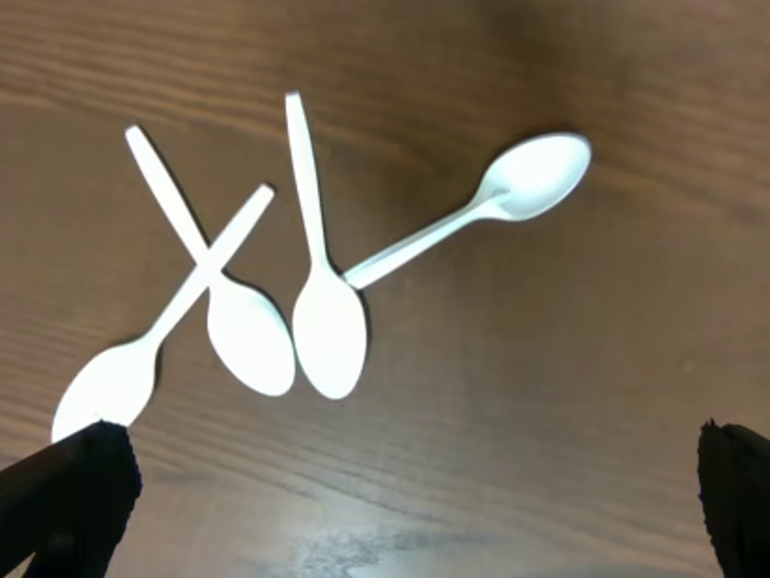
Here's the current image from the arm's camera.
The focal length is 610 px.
1. What lateral offset separates the white utensil seen at (537, 173) from the gripper's fingertips? (Unit: centimetres)
6.7 centimeters right
2. What is the forward (approach-axis) distance from the jaw tips to the white utensil seen at (537, 173)? (Unit: centimetres)
roughly 23.4 centimeters
